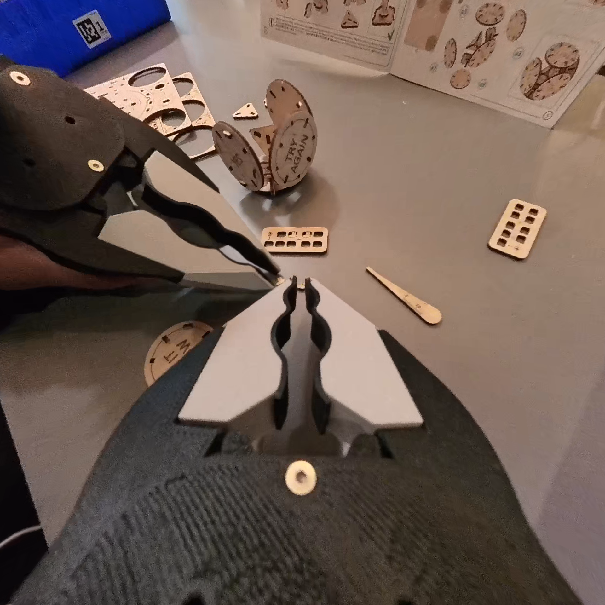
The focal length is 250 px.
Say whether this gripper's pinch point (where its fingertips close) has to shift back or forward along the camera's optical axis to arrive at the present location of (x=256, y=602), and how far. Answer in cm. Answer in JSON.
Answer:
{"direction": "back", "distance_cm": 11.6}

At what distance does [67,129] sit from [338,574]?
0.18 meters

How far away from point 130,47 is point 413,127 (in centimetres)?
47.6

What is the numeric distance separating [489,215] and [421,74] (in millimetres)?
197

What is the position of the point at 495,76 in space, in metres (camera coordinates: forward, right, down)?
(0.241, 0.183, -0.215)

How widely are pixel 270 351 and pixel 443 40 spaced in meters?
0.35

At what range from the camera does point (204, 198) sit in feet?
0.51

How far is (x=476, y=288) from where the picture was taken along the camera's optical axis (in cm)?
17.3

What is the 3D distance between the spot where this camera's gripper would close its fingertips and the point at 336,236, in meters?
0.07

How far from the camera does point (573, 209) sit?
192 millimetres

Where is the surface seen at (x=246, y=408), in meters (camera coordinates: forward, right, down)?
(0.066, -0.015, 0.028)

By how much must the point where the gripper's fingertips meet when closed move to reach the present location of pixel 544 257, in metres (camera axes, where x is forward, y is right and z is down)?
(0.025, 0.170, -0.017)

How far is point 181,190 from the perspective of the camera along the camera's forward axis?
0.15 metres

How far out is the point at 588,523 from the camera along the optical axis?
11.7 centimetres

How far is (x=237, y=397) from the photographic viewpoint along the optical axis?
70 mm

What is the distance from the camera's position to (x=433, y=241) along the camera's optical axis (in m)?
0.19

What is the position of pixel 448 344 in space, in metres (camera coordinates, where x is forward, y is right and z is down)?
(0.159, 0.091, 0.026)

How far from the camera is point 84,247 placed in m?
0.11

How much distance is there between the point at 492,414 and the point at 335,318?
11.5cm

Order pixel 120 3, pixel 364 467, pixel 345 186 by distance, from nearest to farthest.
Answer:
1. pixel 364 467
2. pixel 345 186
3. pixel 120 3

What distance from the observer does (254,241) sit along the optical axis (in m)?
0.17

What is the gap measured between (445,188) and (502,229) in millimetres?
57

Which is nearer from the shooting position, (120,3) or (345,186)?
(345,186)

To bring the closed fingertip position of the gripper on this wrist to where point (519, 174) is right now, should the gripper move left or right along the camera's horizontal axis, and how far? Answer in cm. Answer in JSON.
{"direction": "right", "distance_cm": 18.2}

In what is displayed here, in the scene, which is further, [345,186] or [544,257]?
[345,186]

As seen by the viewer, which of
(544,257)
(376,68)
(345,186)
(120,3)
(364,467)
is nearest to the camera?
(364,467)
